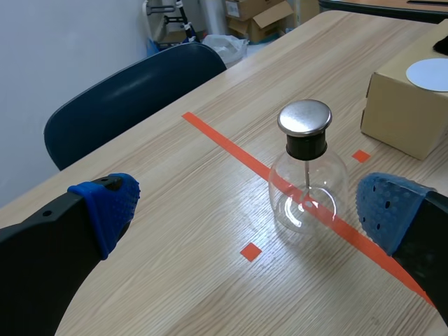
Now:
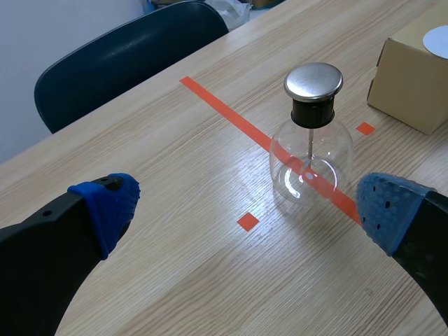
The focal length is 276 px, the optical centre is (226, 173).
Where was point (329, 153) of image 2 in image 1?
[325, 182]
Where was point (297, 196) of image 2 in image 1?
[298, 225]
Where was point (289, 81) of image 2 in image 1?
[282, 118]
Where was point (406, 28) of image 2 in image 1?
[390, 63]
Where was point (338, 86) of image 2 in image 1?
[328, 121]
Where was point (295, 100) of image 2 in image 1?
[288, 135]
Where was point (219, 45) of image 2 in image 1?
[218, 81]
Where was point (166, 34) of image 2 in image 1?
[167, 74]
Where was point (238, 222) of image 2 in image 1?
[241, 252]
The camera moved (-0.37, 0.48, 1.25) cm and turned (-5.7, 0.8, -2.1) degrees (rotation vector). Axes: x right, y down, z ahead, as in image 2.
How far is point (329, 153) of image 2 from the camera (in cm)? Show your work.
Same point in image 1: (325, 182)
Lens distortion: small
Without the rotation = (325, 182) rotated by (5.7, -0.8, 2.1) degrees = (321, 158)
Shift in x = 321 - 329 = -8 px, too small to triangulate
Estimated depth ~ 27.2 cm
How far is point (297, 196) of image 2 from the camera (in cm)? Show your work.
Same point in image 1: (298, 225)
Lens distortion: small
Without the rotation = (298, 225) rotated by (5.7, -0.8, 2.1) degrees = (292, 199)
Shift in x = 292 - 297 = -5 px, too small to triangulate
Estimated depth ~ 34.0 cm
